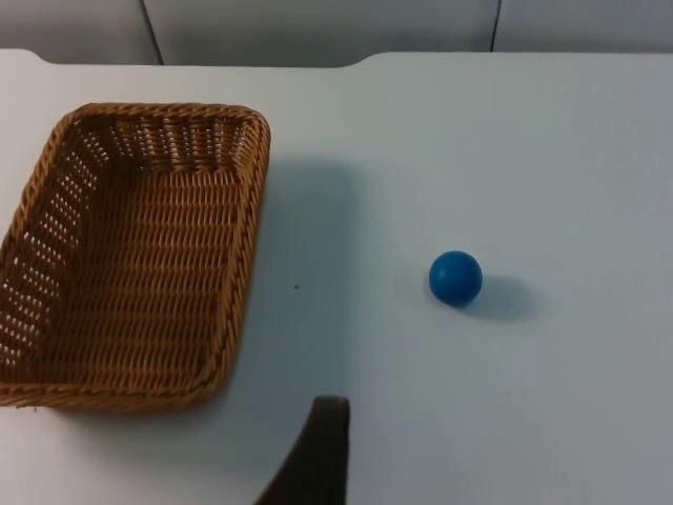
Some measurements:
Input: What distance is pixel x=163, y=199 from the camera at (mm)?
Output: 593
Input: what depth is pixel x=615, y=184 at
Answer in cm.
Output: 58.8
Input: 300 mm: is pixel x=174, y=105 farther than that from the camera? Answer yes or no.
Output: yes
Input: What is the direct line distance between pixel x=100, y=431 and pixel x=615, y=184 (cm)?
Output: 48.4
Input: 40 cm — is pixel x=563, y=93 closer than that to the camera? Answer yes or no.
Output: no
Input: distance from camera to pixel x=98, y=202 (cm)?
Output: 59.2
